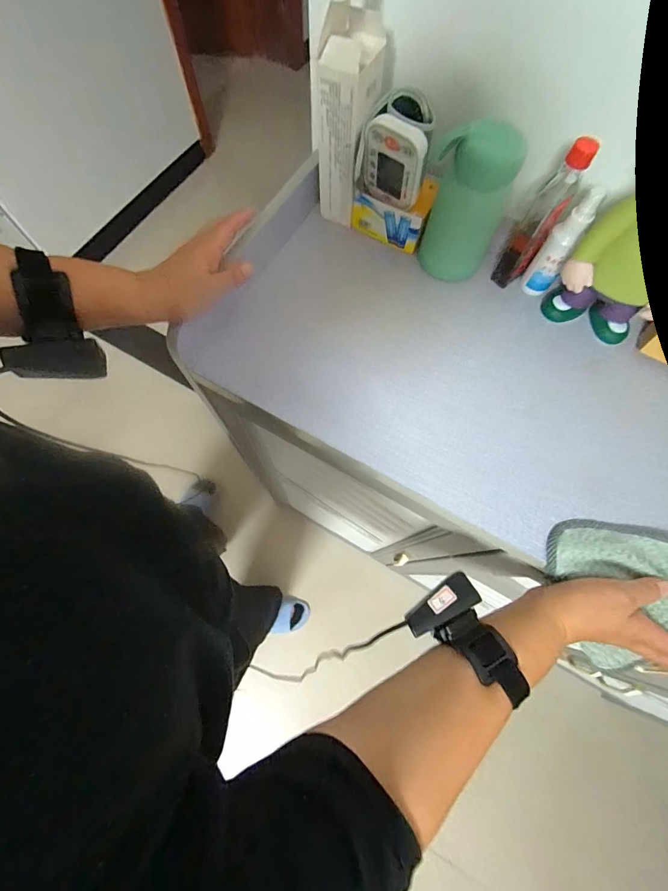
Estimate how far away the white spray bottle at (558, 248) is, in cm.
38.7
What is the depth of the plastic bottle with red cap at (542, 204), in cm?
38.1
